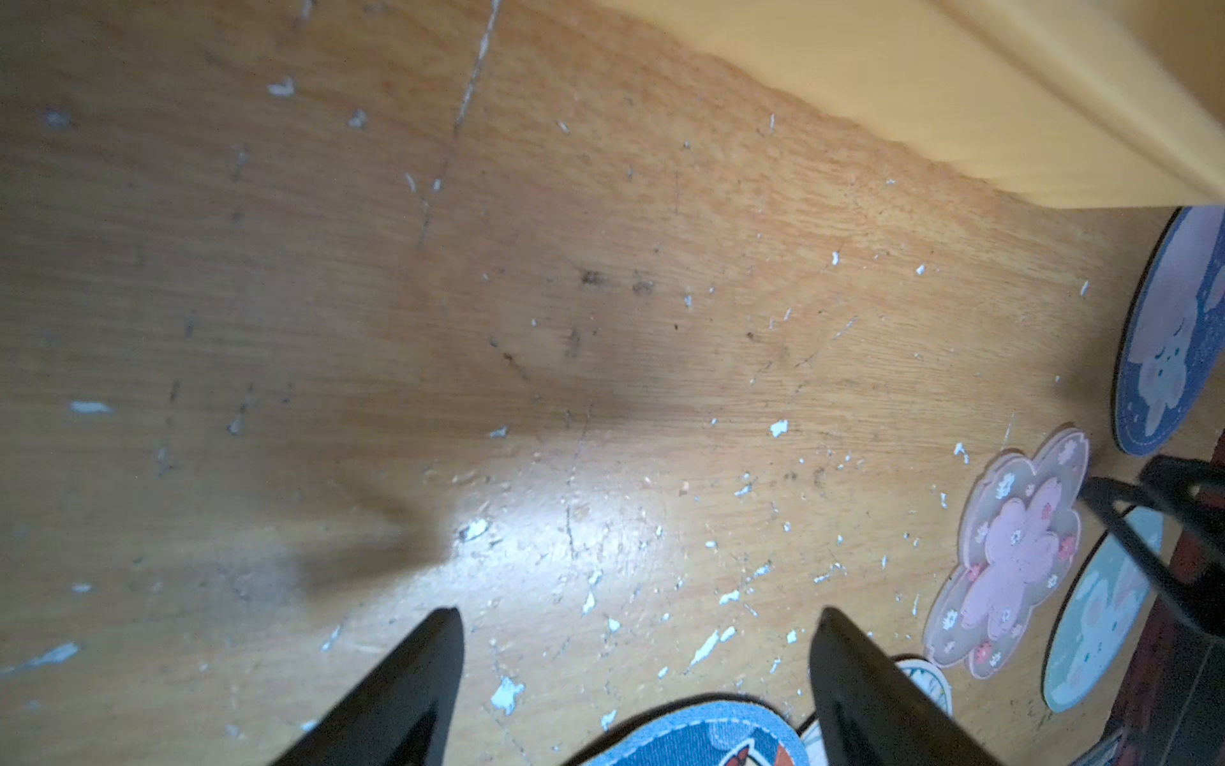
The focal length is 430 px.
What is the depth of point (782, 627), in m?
0.177
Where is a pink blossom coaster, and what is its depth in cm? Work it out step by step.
Location: (1018, 535)
Endpoints: (973, 674), (1051, 438)
Span in pixels = √((1051 - 973)² + (674 - 438)²) = 249 px
Real span ≈ 14.7 cm
Distance = focal length · real span / span in pixels = 430 · 14.7 / 249 = 25.4 cm
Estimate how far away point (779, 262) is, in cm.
13.5
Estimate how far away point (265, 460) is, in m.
0.089
